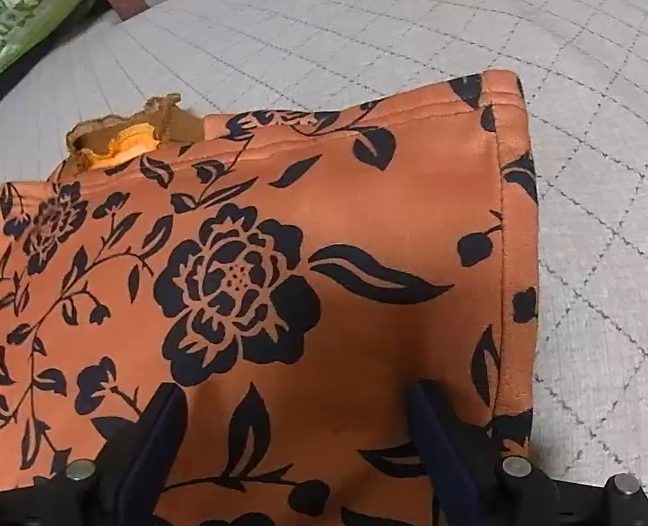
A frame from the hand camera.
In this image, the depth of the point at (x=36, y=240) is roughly 220 millimeters.
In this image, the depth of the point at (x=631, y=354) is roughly 104 millimeters.
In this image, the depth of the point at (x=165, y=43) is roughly 379 millimeters.
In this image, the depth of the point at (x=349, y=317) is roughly 126 millimeters.
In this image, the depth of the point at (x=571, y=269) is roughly 125 millimeters.
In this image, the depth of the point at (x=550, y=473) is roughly 97 millimeters.
